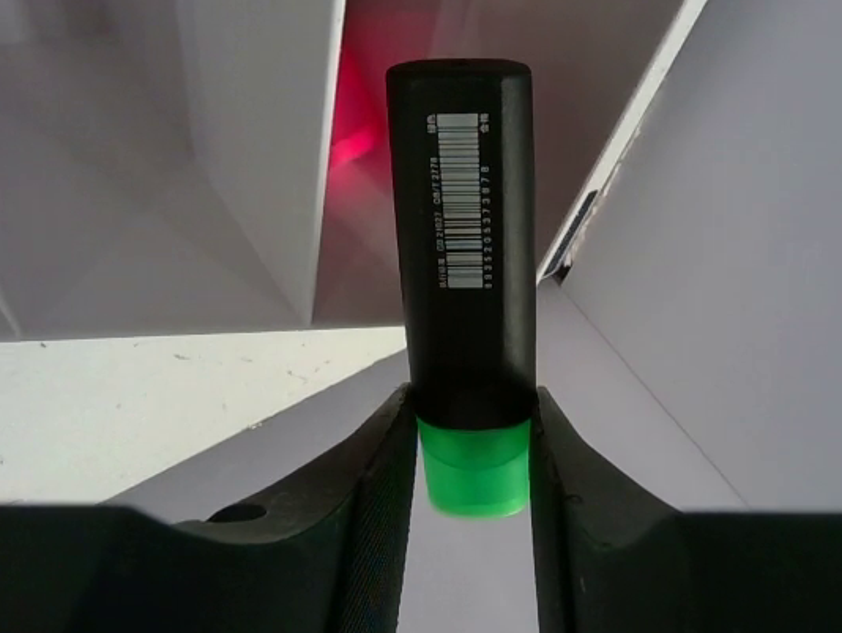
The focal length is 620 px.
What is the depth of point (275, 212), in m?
0.127
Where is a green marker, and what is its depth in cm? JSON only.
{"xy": [459, 114], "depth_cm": 10.1}
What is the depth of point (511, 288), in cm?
11.7
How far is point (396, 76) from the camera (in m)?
0.101
